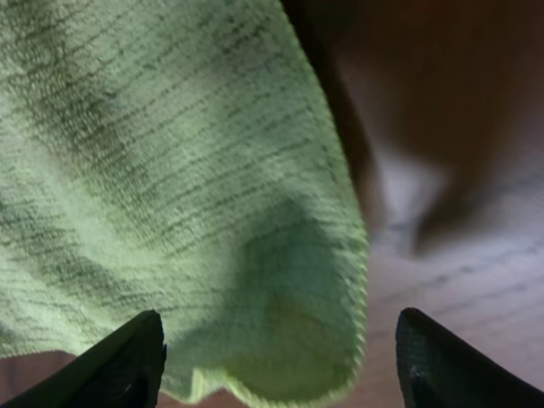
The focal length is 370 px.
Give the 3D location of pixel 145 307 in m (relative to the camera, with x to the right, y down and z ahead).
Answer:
(-0.057, 0.047, 0.166)

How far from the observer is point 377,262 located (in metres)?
0.113

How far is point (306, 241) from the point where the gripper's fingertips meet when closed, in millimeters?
29

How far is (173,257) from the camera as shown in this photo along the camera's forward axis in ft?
0.453

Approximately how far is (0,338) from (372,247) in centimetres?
23.0

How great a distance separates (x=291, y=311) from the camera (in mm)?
114

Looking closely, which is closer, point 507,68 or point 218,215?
point 507,68

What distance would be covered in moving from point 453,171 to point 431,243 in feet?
0.074

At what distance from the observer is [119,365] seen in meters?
0.070

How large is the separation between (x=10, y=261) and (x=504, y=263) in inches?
7.94

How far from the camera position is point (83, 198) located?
13.5cm

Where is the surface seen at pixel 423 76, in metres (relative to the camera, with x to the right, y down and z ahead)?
(0.034, -0.029, 0.083)

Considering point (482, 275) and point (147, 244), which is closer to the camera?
point (482, 275)

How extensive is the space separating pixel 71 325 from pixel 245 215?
13.6 centimetres

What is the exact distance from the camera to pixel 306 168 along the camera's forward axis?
101 mm

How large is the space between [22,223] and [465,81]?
0.578 ft

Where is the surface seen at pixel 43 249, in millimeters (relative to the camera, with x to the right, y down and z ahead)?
(-102, 21, 164)

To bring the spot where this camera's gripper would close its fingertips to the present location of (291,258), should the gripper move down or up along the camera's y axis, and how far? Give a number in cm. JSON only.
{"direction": "up", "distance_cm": 1.7}

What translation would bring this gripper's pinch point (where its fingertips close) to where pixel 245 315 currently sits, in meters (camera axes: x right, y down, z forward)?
(-0.010, 0.005, 0.036)

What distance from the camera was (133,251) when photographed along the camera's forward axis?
0.472 ft

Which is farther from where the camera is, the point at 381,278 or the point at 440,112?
the point at 381,278

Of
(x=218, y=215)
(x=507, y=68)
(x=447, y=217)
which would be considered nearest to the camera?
(x=507, y=68)

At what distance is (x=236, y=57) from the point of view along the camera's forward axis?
0.306ft

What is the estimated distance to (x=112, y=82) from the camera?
0.361ft

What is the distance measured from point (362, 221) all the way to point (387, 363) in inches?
2.59

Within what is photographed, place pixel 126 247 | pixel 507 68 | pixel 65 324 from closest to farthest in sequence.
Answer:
pixel 507 68 < pixel 126 247 < pixel 65 324

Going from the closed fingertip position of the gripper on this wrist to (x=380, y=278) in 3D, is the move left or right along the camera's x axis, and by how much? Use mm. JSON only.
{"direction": "right", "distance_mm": 33}
